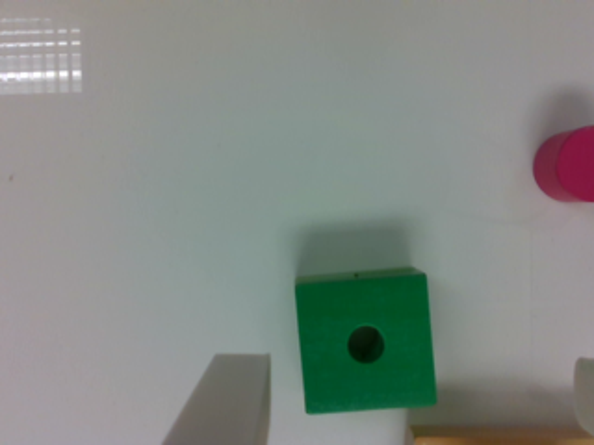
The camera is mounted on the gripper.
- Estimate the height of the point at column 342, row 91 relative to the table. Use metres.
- Approx. 0.000 m.
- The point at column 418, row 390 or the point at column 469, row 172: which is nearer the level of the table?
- The point at column 469, row 172.
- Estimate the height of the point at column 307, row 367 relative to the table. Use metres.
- Approx. 0.028 m.
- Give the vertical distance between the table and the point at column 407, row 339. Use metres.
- Approx. 0.028 m.
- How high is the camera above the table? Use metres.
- Approx. 0.282 m.
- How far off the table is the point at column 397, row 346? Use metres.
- Approx. 0.028 m.
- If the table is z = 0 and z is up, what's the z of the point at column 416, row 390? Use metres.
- Approx. 0.029 m.
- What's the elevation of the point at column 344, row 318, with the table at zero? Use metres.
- Approx. 0.027 m.
